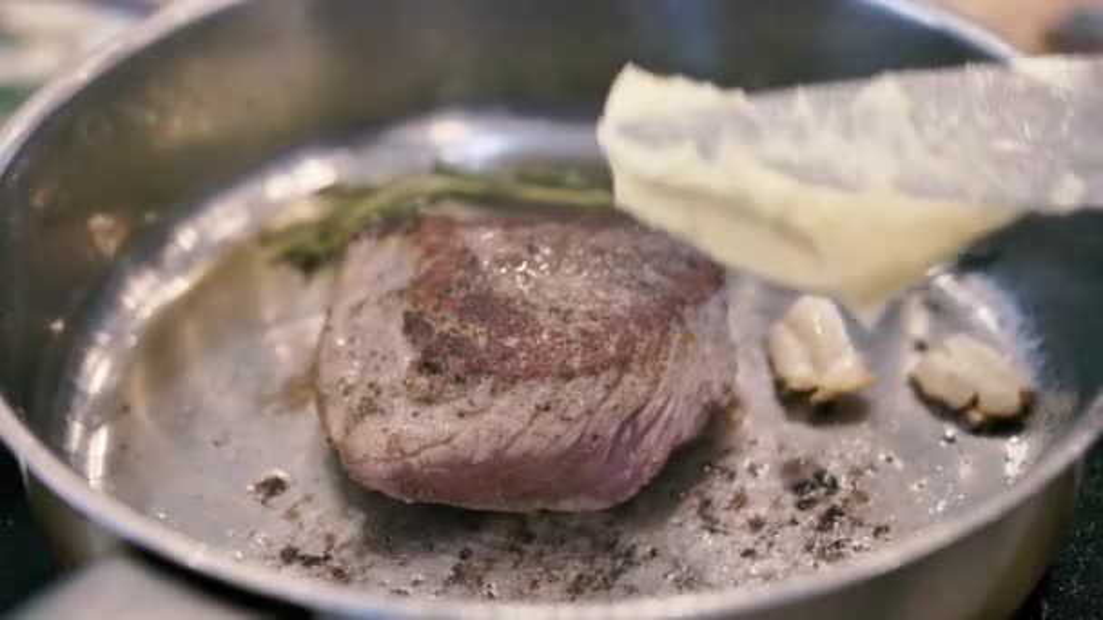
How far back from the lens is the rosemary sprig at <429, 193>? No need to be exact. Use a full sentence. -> The camera is separated from the rosemary sprig at <429, 193> by 0.55m.
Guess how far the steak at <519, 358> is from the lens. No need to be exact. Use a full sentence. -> Measured from the camera, the steak at <519, 358> is 0.45m away.
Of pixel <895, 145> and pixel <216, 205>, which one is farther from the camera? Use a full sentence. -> From the camera's viewpoint, the farther of pixel <216, 205> and pixel <895, 145> is pixel <216, 205>.
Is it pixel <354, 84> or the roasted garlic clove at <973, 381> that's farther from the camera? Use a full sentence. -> Measured from the camera, the farther of pixel <354, 84> and the roasted garlic clove at <973, 381> is pixel <354, 84>.
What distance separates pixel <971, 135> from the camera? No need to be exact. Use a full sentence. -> The distance between the camera and pixel <971, 135> comes out to 0.43m.
